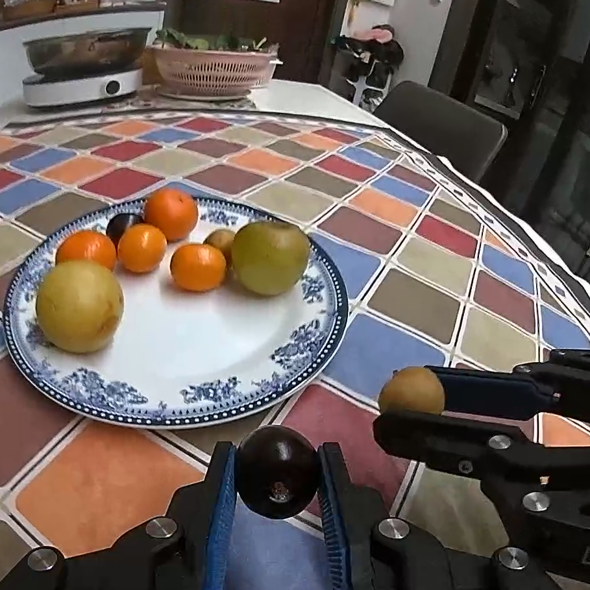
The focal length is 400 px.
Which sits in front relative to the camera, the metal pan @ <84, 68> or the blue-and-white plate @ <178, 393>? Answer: the blue-and-white plate
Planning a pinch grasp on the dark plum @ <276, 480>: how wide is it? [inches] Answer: 0.9 inches
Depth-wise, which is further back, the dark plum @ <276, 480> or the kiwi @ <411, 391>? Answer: the kiwi
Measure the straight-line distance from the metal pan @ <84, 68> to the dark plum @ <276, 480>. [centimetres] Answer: 76.2 centimetres
